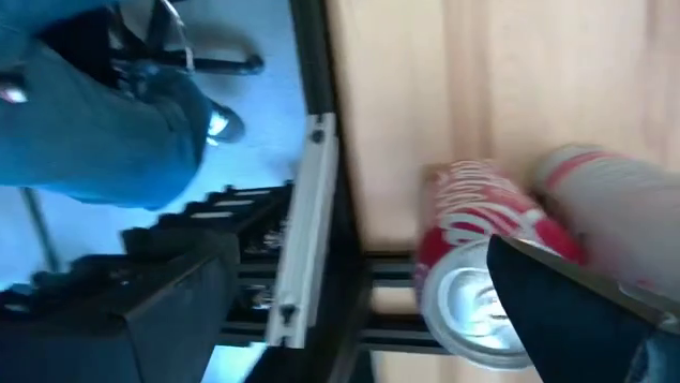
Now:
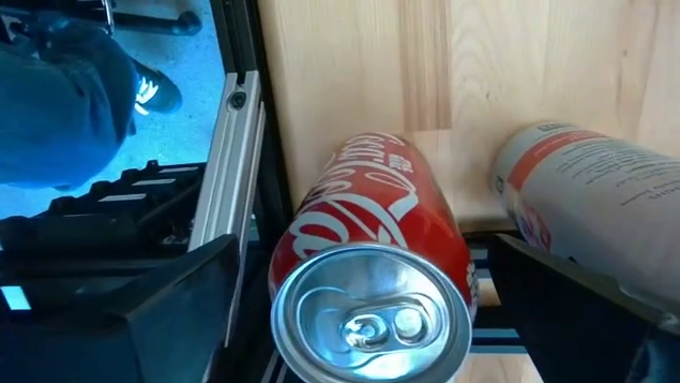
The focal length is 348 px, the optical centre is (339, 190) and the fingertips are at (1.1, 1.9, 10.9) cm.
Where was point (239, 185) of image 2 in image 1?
[320, 203]
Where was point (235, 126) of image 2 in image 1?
[315, 157]
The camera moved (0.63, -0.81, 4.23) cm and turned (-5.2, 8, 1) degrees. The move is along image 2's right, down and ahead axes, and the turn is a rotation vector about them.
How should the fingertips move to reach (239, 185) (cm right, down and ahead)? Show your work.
Same point in image 1: (320, 203)
Lens distortion: small
Without the rotation = (320, 203) rotated by (5.2, -8, -1) degrees = (270, 172)
Disparity in x = 270 − 239 = 31 px
Pixels from centre = 270 − 339 = -69 px
Depth = (focal length × move right − pixels from centre × move ahead) / disparity = (348 × 0.63 − (-69) × 4.23) / 31 = (219.24 − (-291.87)) / 31 = 511.11 / 31 = 16.5 cm
Right of the camera = (x − centre x) × depth / focal length = (239 − 339) × 16.5 / 348 = -4.7 cm
Down from the camera = (y − centre y) × depth / focal length = (185 − 190) × 16.5 / 348 = -0.2 cm
From the fingertips = (right, down, depth) − fingertips = (-4.7, -0.2, 16.5) − (1.1, 1.9, 10.9) = (-5.8, -2.1, 5.6) cm
Between the fingers? no
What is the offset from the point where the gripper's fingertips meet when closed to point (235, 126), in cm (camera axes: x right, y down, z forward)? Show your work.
Same point in image 1: (315, 157)
Lens distortion: small
Without the rotation = (315, 157) rotated by (5.2, -8, -1) degrees = (264, 125)
Disparity in x = 264 − 235 = 29 px
Pixels from centre = 264 − 339 = -75 px
Depth = (focal length × move right − pixels from centre × move ahead) / disparity = (348 × 0.63 − (-75) × 4.23) / 29 = (219.24 − (-317.25)) / 29 = 536.49 / 29 = 18.5 cm
Right of the camera = (x − centre x) × depth / focal length = (235 − 339) × 18.5 / 348 = -5.5 cm
Down from the camera = (y − centre y) × depth / focal length = (126 − 190) × 18.5 / 348 = -3.4 cm
From the fingertips = (right, down, depth) − fingertips = (-5.5, -3.4, 18.5) − (1.1, 1.9, 10.9) = (-6.6, -5.3, 7.6) cm
Between the fingers? no
